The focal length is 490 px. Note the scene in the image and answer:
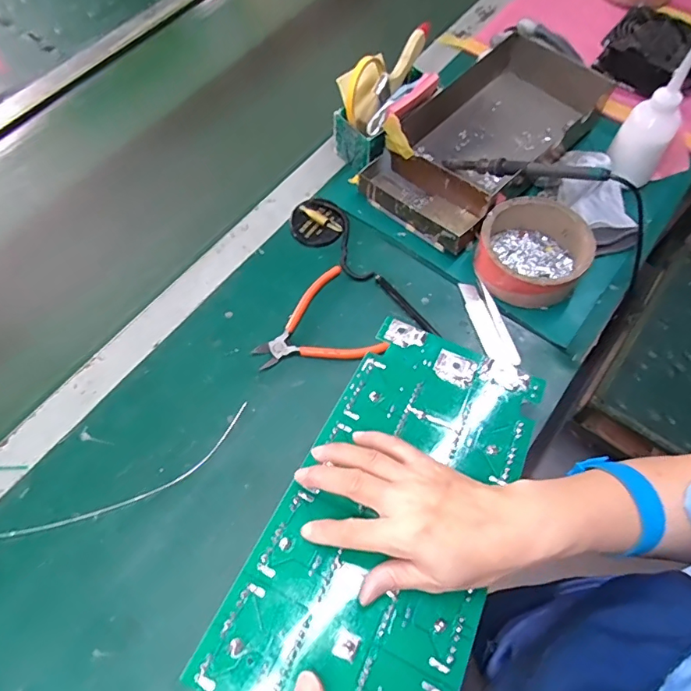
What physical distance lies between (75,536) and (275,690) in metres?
0.301

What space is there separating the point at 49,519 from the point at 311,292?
355mm

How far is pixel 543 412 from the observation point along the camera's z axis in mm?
508

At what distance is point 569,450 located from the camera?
4.119 ft

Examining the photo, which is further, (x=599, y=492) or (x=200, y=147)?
(x=200, y=147)

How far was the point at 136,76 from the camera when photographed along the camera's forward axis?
798 millimetres

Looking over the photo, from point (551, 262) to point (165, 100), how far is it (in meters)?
0.675

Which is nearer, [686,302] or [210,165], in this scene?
[210,165]

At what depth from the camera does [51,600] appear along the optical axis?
17.72 inches

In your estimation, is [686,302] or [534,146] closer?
[534,146]

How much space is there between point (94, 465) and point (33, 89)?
0.610 metres

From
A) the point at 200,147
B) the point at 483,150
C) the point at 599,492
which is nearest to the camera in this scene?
the point at 599,492

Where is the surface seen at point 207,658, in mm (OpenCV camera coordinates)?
(-77, 174, 274)

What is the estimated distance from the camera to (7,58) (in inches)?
31.69

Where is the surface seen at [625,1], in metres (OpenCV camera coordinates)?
(0.461, -0.567, 0.810)

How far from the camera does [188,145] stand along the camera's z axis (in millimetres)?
874

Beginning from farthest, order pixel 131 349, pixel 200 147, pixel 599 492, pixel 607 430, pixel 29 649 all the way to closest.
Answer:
pixel 607 430 > pixel 200 147 > pixel 131 349 > pixel 29 649 > pixel 599 492

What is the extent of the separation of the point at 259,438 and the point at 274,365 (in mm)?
82

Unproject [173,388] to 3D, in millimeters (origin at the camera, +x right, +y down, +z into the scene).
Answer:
(-190, 48, 547)

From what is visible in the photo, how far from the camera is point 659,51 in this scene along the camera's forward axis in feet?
2.322

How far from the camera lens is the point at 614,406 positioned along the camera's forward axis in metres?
1.089

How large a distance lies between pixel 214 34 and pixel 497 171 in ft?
1.820

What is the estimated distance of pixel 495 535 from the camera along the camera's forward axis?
27.6 cm
